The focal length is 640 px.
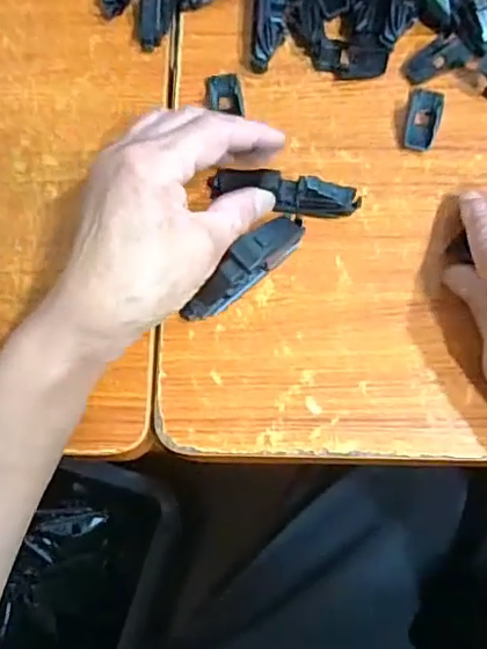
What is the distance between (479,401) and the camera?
333 millimetres

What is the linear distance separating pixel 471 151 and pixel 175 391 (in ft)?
0.731

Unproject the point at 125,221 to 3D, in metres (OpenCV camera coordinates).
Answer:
(-0.054, -0.047, 0.297)

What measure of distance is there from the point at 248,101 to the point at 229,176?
0.183ft

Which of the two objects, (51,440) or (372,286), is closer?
(51,440)

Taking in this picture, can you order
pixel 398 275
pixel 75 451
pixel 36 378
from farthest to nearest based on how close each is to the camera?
pixel 398 275 → pixel 75 451 → pixel 36 378

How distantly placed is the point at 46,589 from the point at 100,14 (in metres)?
0.601

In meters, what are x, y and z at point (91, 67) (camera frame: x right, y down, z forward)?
(-0.095, -0.160, 0.407)

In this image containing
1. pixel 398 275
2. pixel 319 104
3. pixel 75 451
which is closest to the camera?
pixel 75 451

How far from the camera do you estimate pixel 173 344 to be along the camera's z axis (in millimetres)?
343

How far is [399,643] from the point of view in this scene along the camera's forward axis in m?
0.406

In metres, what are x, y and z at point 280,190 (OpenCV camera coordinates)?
(0.020, -0.074, 0.359)

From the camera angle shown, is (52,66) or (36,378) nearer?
(36,378)

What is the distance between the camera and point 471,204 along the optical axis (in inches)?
13.59

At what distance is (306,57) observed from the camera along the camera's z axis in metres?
0.402

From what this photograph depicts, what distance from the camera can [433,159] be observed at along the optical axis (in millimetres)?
379

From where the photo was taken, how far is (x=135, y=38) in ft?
1.350

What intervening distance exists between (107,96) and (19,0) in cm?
10.0

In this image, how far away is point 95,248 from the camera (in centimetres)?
30.1

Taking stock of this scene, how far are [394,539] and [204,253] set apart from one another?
236 millimetres

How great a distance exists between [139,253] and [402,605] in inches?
11.33

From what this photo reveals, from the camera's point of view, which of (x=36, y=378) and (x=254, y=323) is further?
(x=254, y=323)

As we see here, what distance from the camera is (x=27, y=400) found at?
288mm
